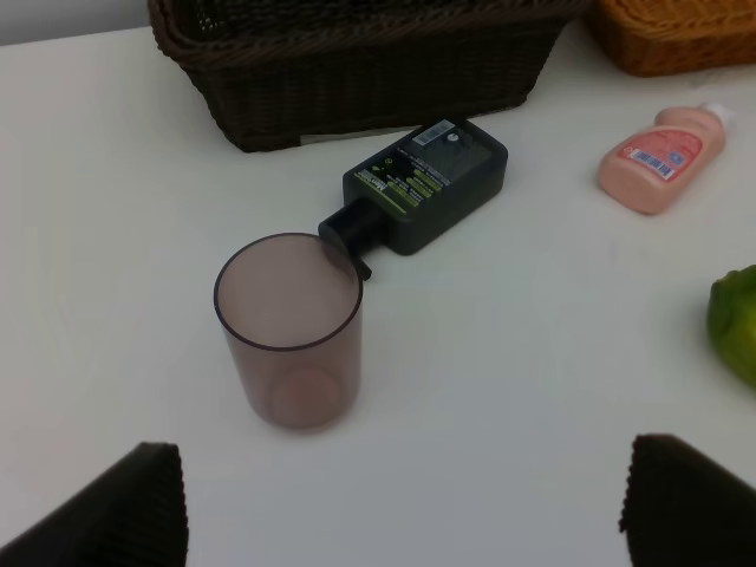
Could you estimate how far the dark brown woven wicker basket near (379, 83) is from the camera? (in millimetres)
Its depth is about 502 millimetres.
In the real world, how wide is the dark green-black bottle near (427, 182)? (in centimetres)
Around 6.8 centimetres, I'd say.
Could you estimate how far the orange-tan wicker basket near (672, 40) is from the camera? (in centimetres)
Maybe 53.9 centimetres.
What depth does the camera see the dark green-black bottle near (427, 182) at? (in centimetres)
Depth: 45.9 centimetres.
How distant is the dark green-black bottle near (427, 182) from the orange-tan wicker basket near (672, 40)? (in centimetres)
Around 23.5 centimetres, point to point.
